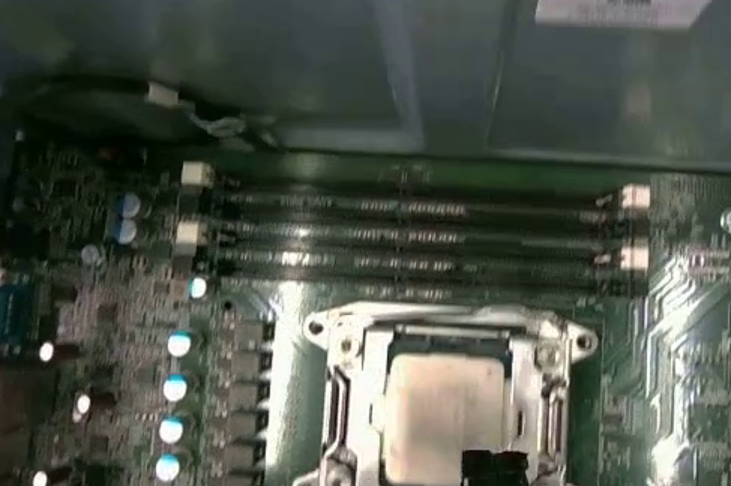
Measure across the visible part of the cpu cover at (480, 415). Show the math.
Physical size ≈ 8.1 cm
Endpoints: (324, 410), (566, 418)
Size in the image = √((566 − 324)² + (418 − 410)²) = 242 px
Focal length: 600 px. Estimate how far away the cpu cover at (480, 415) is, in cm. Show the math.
Distance from the camera = focal length × physical size / size in the image = 600 × 8.1 / 242 = 20.1 cm
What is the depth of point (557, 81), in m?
0.146
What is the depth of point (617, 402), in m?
0.207
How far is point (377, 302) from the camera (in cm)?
20.9
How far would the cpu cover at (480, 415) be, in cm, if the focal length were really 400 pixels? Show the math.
Distance from the camera = focal length × physical size / size in the image = 400 × 8.1 / 242 = 13.4 cm
